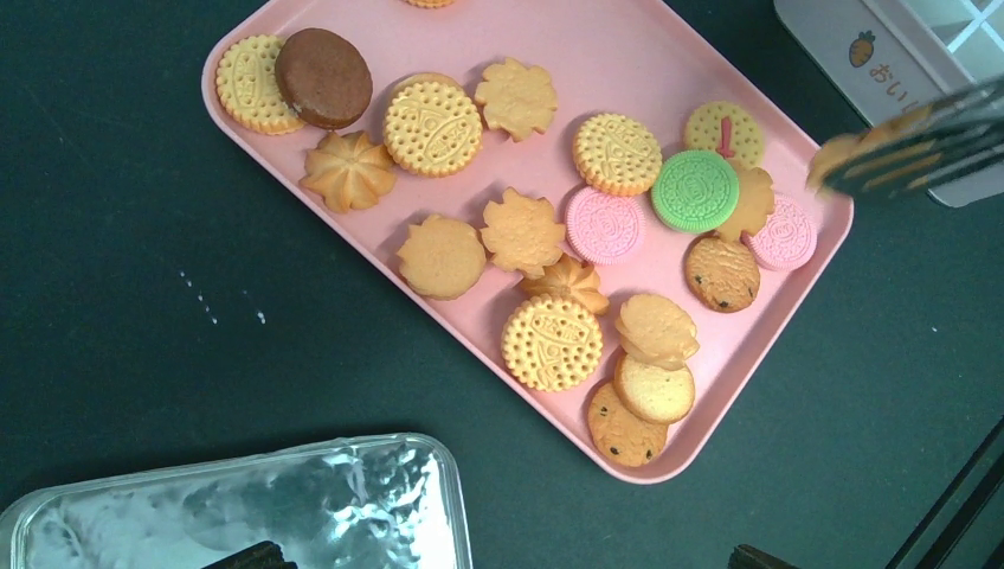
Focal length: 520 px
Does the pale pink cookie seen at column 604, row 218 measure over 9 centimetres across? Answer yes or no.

No.

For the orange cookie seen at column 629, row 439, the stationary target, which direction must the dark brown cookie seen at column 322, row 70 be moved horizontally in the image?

Right.

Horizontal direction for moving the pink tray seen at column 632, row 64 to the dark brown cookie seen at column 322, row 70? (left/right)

Left.

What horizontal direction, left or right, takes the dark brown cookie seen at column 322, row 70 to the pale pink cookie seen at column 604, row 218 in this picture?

Right.

